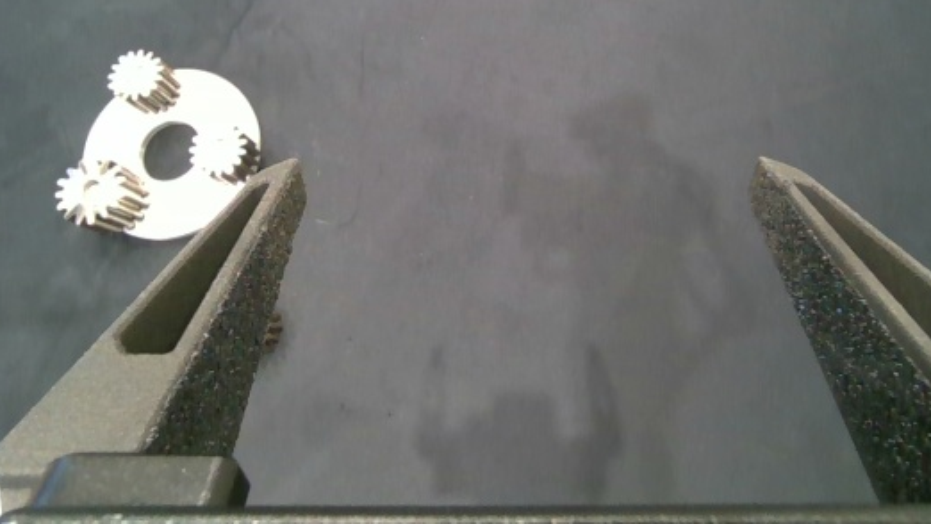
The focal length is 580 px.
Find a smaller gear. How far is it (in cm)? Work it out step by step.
Location: (102, 195)
Edge pixels: (97, 226), (107, 161)
Apparent span = √((107 - 97)² + (226 - 161)²) = 66 px
True span ≈ 4.8 cm
Depth = focal length · true span / apparent span = 580 · 4.8 / 66 = 42.2 cm
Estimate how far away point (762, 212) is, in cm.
12.4
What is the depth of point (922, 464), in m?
0.07
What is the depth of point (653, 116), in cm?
44.0
